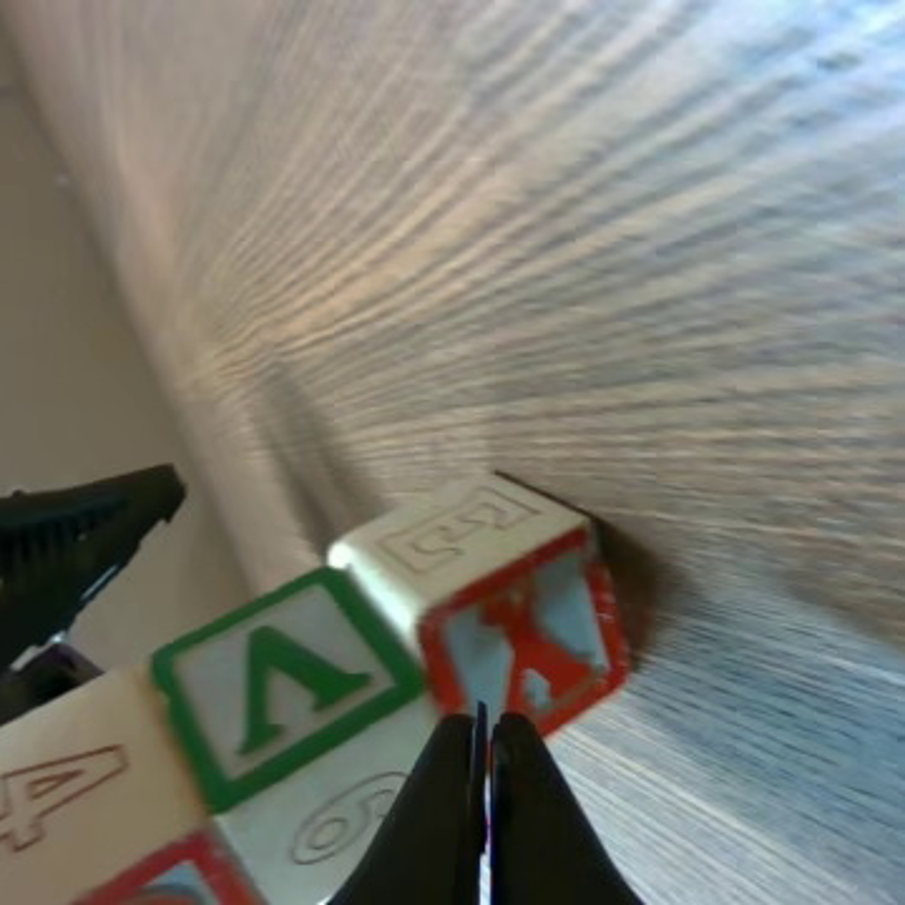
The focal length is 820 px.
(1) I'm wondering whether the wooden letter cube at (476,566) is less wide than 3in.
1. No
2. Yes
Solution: 2. Yes
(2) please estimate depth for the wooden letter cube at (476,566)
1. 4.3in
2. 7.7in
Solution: 1. 4.3in
